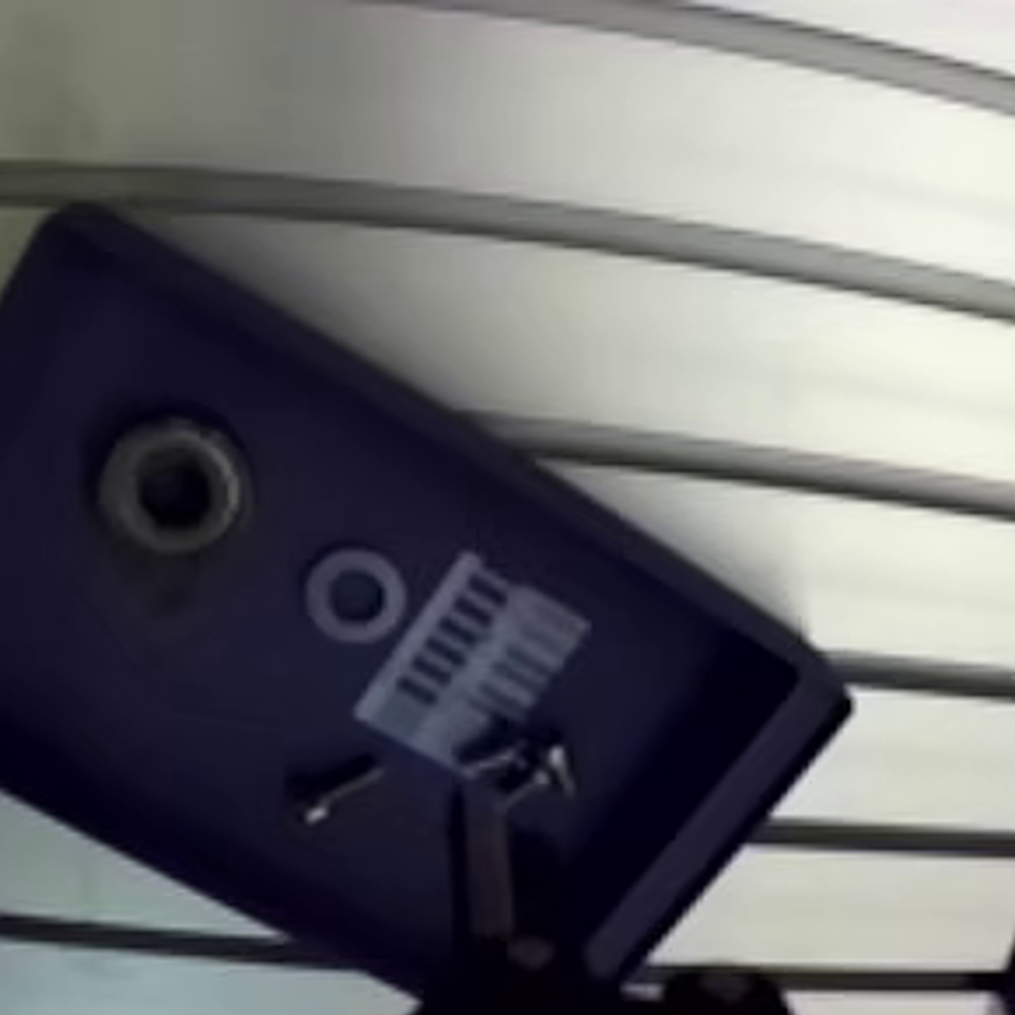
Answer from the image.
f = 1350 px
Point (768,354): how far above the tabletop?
0.000 m

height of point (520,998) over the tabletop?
0.201 m

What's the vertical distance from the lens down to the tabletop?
0.297 m

